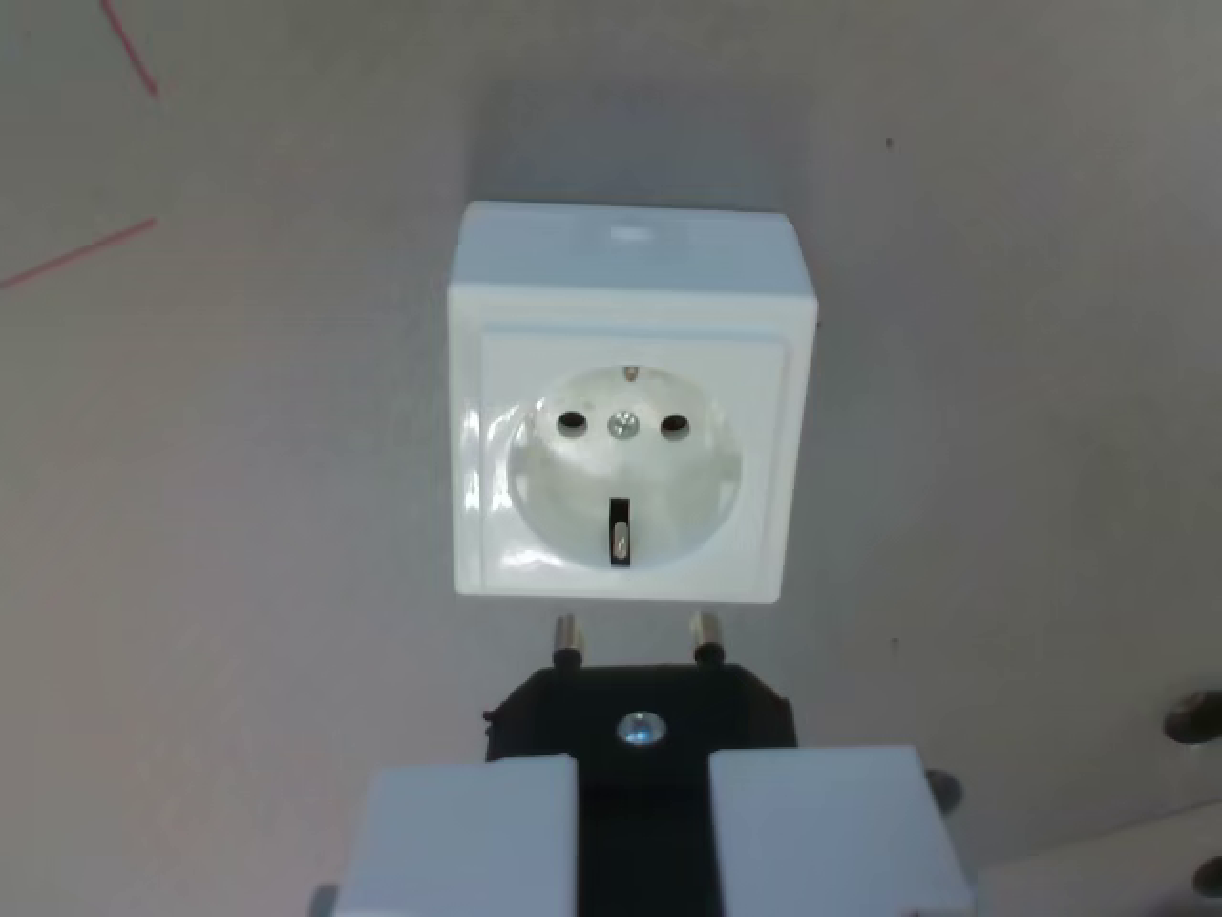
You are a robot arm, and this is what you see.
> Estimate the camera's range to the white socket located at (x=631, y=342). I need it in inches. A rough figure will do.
7 inches.
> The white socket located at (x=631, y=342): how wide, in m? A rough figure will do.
0.06 meters.
